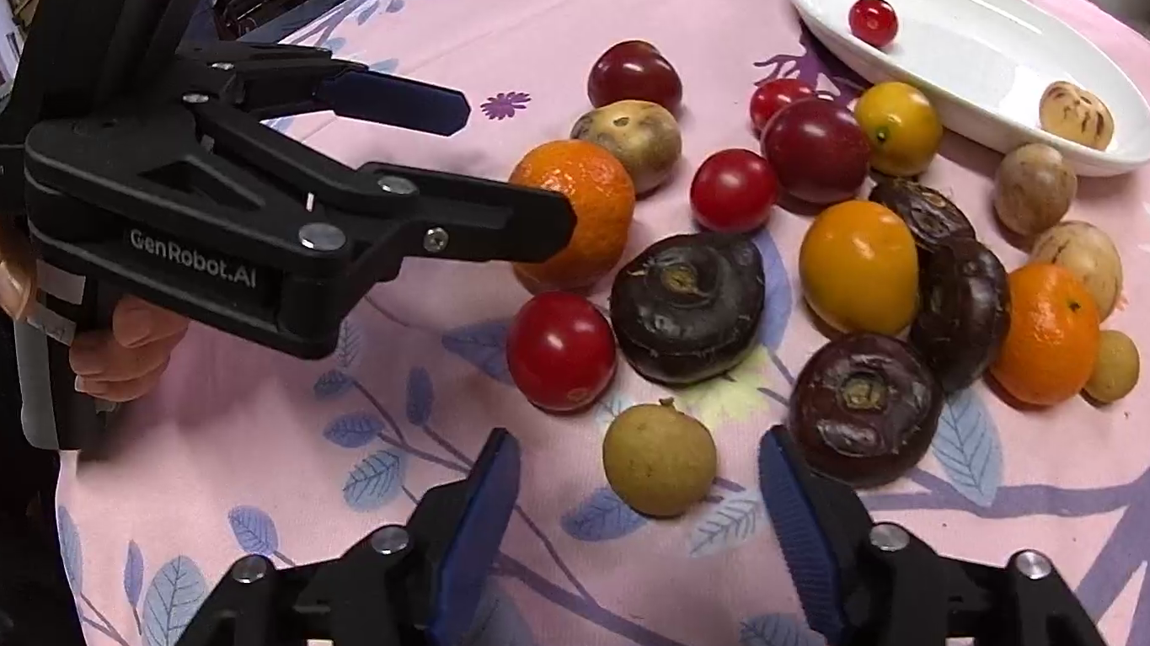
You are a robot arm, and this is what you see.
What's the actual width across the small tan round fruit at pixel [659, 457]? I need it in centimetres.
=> 2.9 centimetres
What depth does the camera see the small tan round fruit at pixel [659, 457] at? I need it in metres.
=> 0.114 metres
